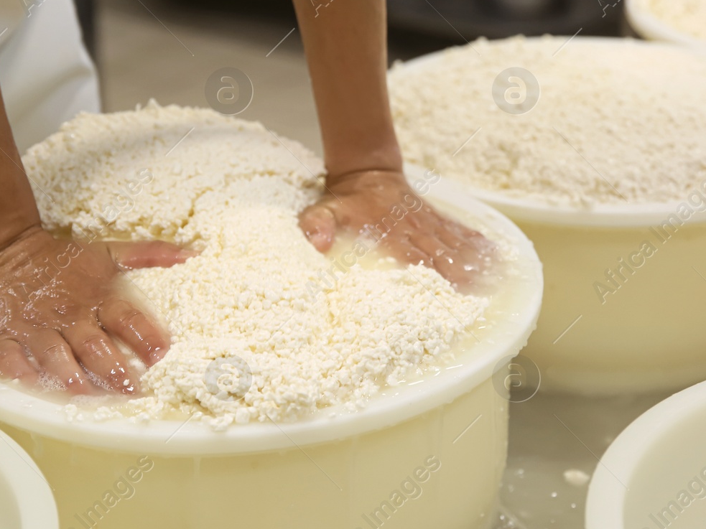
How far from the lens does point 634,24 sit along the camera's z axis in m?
1.50

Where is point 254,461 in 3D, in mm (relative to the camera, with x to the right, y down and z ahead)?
(-69, 137, 706)

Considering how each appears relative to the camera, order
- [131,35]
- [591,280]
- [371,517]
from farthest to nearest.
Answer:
[131,35] > [591,280] > [371,517]

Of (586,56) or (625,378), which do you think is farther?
(586,56)

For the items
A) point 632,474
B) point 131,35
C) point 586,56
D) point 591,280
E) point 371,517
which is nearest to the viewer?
point 632,474

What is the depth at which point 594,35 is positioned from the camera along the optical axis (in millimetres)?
2544

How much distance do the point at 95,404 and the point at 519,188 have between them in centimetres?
53

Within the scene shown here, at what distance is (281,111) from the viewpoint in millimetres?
2192

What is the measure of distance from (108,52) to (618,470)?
237 cm

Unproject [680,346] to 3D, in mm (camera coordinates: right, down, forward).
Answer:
(349, 87, 1066)

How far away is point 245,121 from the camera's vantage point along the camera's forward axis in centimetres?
109

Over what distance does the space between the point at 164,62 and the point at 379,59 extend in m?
1.76

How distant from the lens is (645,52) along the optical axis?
1.33m

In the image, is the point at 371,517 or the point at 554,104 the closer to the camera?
the point at 371,517

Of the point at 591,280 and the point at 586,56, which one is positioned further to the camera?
the point at 586,56

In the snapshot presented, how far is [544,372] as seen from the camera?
109 cm

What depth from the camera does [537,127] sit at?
1.13m

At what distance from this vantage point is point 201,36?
2.85 meters

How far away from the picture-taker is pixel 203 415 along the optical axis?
70 centimetres

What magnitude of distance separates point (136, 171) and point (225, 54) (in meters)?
1.80

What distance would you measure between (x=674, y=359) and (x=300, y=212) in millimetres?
440

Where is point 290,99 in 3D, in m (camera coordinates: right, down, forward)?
(-0.14, -0.38, 2.27)

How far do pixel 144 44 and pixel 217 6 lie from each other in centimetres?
42
